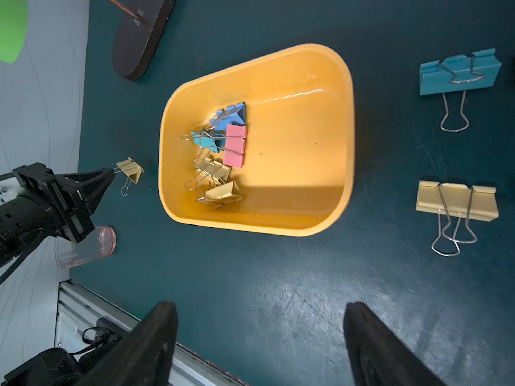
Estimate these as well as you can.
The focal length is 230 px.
Input: To point my fingers straight at the blue clip at [461, 73], up or down in my image?
Output: up
Input: I need to center on the pink binder clip at [233, 157]. Shift left or right?
Output: left
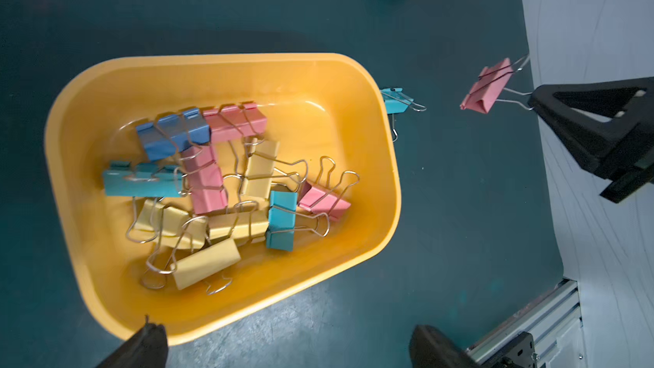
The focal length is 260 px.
Input: To point my fingers straight at the yellow tray at [314, 92], up or down in my image?
Output: up
Input: I need to center on the yellow clip at [206, 262]. Shift left or right?
Output: left
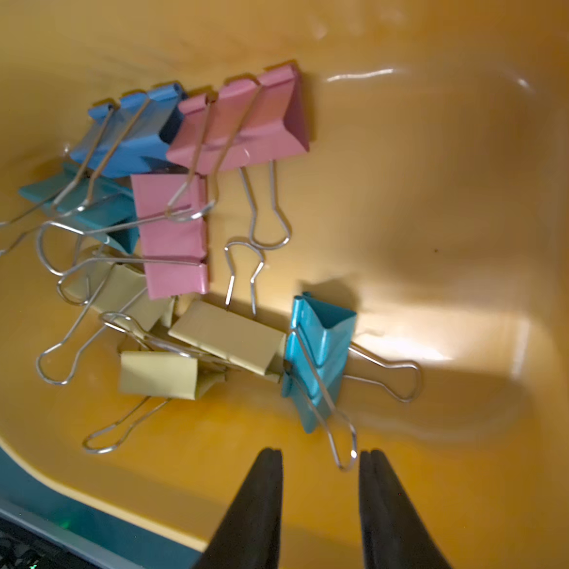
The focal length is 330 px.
Input: To point my fingers straight at the pink clip at [272, 136], up or down in my image?
Output: up
Input: I need to center on the pink clip at [272, 136]. Shift left or right?
Output: left
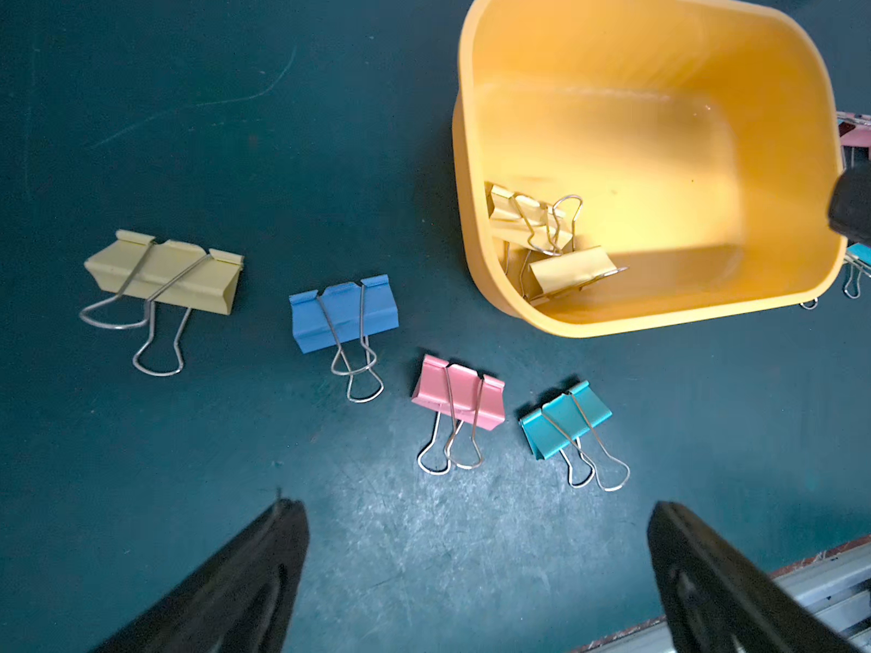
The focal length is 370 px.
Input: I need to center on the blue clip at [340, 297]. Shift left or right?
Output: left
